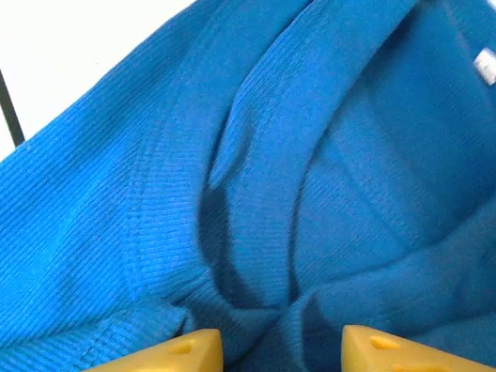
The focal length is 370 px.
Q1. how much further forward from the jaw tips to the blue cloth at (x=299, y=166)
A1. 5.7 centimeters

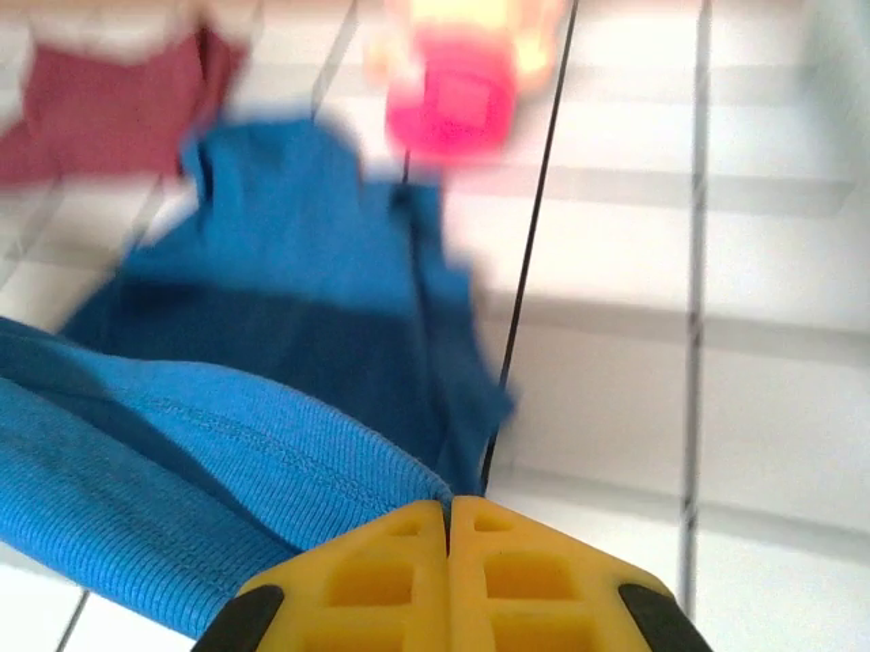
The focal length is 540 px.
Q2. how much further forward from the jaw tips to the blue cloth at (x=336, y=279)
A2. 24.5 centimeters

